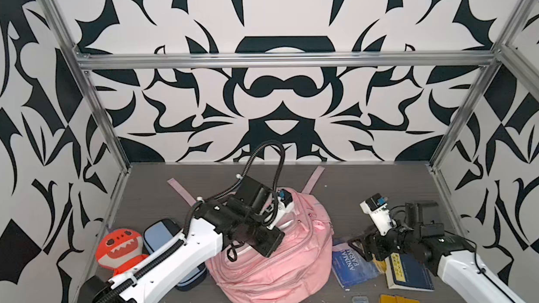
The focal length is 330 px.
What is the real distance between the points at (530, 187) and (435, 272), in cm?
46.1
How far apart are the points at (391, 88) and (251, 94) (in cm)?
44.9
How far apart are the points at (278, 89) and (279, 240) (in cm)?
55.5
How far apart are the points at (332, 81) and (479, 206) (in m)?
0.61
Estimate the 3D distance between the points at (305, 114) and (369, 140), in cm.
27.2
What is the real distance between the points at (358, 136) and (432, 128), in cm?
25.8
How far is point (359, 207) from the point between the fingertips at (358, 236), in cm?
10.4
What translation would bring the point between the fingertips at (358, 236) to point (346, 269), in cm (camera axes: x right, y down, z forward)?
-0.9, 10.8, 9.4
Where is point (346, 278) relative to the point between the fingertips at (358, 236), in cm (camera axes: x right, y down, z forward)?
-1.3, 12.9, 7.7
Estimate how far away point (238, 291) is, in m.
0.80
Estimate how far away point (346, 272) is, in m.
0.95
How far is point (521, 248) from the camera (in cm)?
86.9
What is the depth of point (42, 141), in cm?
83.7
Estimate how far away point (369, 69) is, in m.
1.01
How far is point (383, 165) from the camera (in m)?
1.27
